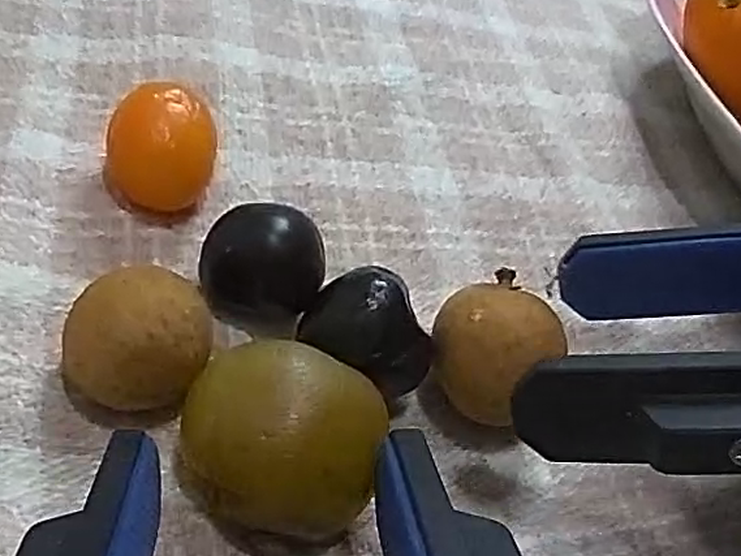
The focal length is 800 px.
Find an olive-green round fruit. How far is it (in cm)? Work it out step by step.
Position in the image: (280, 425)
Edges: (257, 529), (303, 345)
Size in pixels = sqrt((303 - 257)^2 + (529 - 345)^2) = 190 px
Physical size ≈ 3.0 cm
Distance from the camera = focal length * physical size / size in pixels = 800 * 3.0 / 190 = 12.6 cm
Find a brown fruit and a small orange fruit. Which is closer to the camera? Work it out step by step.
Brown fruit: at (496, 330), depth ≈ 14.3 cm
Small orange fruit: at (164, 137), depth ≈ 16.4 cm
Depths: 14.3 < 16.4
Answer: brown fruit
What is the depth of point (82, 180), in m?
0.172
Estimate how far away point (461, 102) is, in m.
0.224
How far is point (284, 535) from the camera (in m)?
0.123
